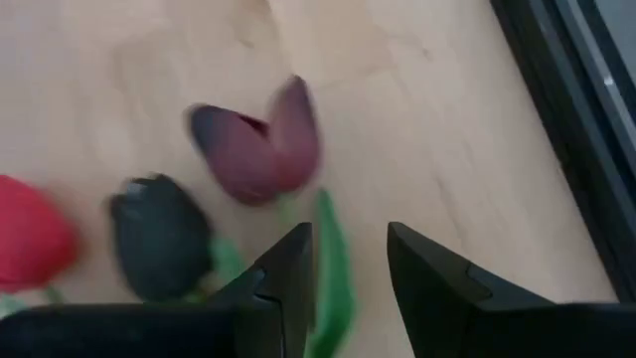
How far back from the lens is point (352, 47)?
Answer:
About 15.1 centimetres
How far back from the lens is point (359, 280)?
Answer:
About 13.6 centimetres
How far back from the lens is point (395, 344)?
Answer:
About 13.4 centimetres
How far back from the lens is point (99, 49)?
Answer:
About 14.1 centimetres
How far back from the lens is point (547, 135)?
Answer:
About 15.3 centimetres
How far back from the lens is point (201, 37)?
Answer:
About 14.6 centimetres
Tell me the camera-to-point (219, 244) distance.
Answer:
About 12.5 centimetres
